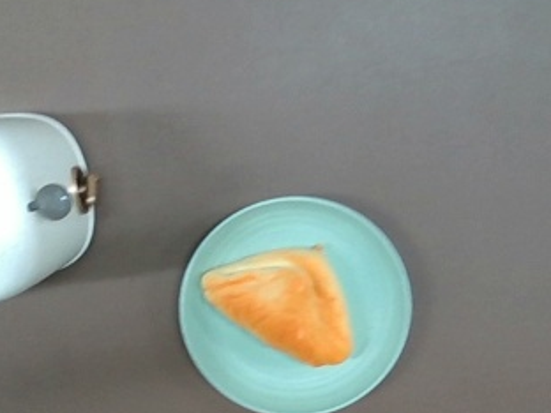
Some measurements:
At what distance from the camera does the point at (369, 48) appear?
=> roughly 575mm
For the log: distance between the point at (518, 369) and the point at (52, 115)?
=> roughly 468mm
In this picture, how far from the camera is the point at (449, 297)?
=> roughly 600mm
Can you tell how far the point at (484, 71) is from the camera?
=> roughly 576mm
